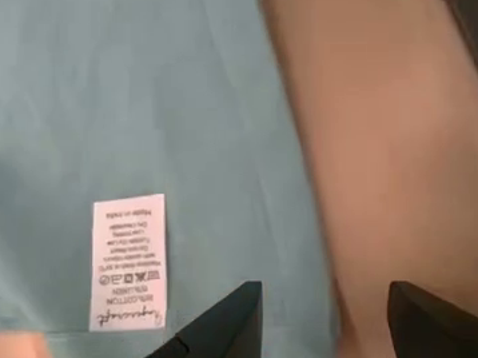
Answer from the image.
sideways and up-down fingertip shift to the white care label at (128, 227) ... 6.3 centimetres left, then 0.3 centimetres up
tool tip to the cloth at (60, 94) along axis ... 6.7 centimetres
Image vertical correction to aim the jaws at the cloth ... Up
left or right from the fingertips to the cloth ... Left
fingertips to the white care label along approach axis ... 3.9 centimetres
